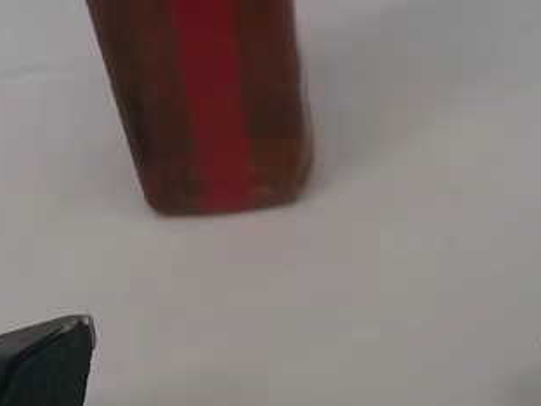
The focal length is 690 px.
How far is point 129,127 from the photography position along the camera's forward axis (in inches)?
6.27

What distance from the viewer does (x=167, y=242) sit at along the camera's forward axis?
167 mm

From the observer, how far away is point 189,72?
0.15 meters

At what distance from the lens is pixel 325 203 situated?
173 millimetres

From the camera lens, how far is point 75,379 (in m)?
0.09

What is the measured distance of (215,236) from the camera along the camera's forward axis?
167 millimetres

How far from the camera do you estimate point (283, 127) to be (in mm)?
160

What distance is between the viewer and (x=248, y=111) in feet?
0.51

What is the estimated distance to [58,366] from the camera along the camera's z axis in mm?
85

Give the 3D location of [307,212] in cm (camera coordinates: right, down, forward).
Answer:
(0.9, 0.3, 17.1)
